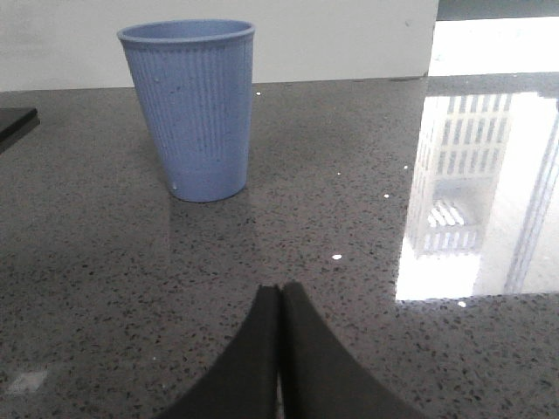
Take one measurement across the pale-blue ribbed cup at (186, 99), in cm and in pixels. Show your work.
Actual size ≈ 12.3 cm
Endpoints: (186, 20), (186, 200)
Size in pixels = 200 − 20 = 180 px
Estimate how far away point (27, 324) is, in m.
0.197
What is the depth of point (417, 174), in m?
0.322
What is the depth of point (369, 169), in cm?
33.0
